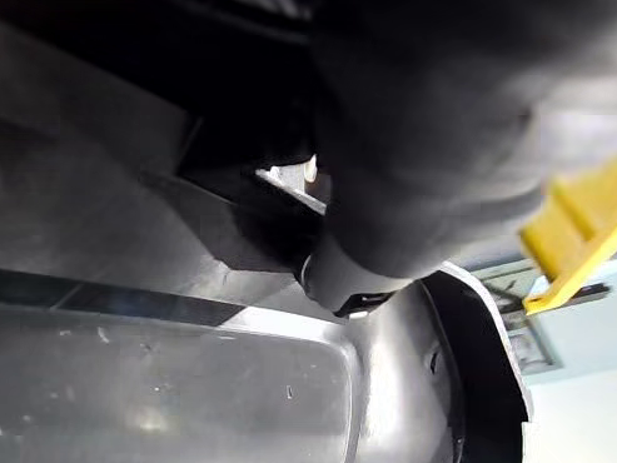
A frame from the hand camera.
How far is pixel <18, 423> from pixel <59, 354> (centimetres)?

2.0 cm.

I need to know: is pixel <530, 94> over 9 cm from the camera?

No.

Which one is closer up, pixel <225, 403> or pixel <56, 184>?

Pixel <56, 184>.

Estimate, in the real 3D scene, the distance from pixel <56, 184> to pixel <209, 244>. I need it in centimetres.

4.1 cm.

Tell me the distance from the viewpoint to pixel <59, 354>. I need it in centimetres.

10.5 cm.

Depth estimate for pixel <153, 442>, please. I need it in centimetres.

11.3 cm.

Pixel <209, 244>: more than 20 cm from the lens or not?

No.

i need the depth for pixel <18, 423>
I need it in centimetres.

9.8 cm.

